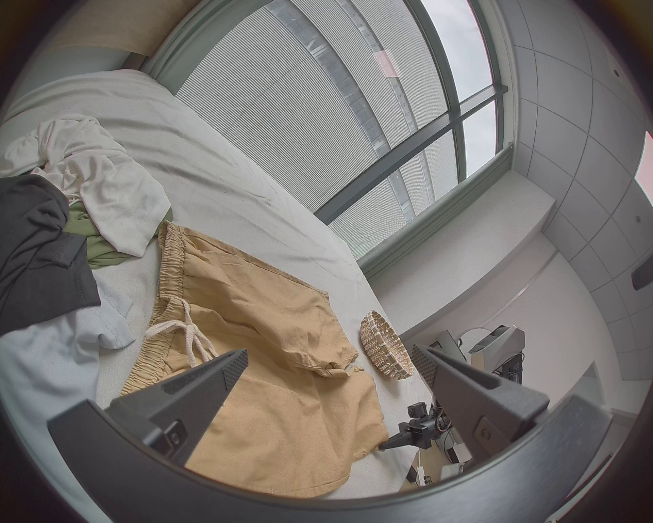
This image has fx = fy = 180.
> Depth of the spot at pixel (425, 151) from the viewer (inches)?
51.5in
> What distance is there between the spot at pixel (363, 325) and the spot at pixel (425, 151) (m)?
1.620m
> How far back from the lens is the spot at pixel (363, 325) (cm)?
58.0cm
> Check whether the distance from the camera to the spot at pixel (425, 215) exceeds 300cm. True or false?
false
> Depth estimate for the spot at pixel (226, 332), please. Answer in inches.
8.2in
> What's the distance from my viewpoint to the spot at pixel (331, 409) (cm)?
25.0cm
